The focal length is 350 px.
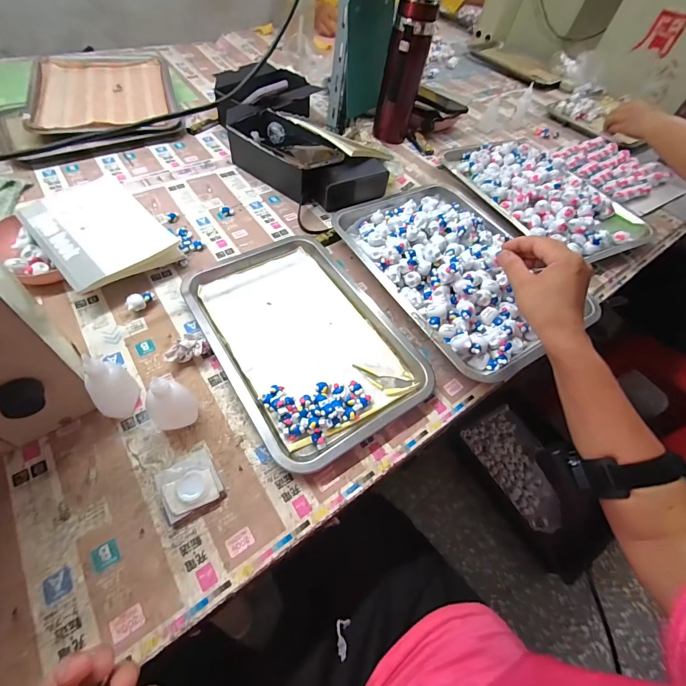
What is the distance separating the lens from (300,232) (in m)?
0.577

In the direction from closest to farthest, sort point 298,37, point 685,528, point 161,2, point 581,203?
1. point 685,528
2. point 581,203
3. point 298,37
4. point 161,2

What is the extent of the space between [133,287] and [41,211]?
17.8cm

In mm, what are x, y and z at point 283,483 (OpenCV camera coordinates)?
(-60, 138, 351)

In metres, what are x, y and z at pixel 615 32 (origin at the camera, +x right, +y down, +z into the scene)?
(0.802, -0.921, 1.021)

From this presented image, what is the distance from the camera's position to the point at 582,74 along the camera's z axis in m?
1.056

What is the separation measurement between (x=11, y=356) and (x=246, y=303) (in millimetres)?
252

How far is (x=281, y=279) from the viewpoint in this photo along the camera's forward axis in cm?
50.8

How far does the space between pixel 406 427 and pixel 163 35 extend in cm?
276.0

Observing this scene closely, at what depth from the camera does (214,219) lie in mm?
568

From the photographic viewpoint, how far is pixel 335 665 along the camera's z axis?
386 mm

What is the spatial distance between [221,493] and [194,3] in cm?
271.6

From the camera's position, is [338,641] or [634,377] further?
[634,377]

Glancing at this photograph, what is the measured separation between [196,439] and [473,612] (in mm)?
374

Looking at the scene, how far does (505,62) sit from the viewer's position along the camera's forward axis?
45.44 inches

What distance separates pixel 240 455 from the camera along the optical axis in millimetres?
362

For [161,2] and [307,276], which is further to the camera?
[161,2]

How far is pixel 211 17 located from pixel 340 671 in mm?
2824

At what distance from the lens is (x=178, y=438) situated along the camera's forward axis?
0.363 m

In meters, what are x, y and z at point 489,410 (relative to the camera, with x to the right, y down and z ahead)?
(0.502, 0.227, 1.231)

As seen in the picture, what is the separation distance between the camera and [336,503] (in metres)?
0.351

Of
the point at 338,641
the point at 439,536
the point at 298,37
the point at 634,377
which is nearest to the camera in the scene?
the point at 338,641

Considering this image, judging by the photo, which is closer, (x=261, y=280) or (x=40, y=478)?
(x=40, y=478)
